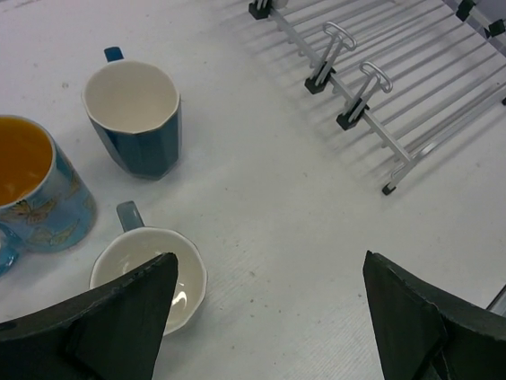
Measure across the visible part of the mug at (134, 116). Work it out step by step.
True size ≈ 9.9 cm
Endpoints: (113, 158), (159, 69)
Size in pixels = √((159 - 113)² + (158 - 69)²) = 100 px
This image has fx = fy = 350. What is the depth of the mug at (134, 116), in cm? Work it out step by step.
Depth = focal length × true size / size in pixels = 350 × 9.9 / 100 = 34.6 cm
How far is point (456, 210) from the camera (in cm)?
46.9
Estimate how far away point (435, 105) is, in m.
0.534
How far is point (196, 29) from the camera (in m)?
0.500
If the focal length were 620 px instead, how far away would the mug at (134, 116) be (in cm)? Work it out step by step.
Depth = focal length × true size / size in pixels = 620 × 9.9 / 100 = 61.4 cm
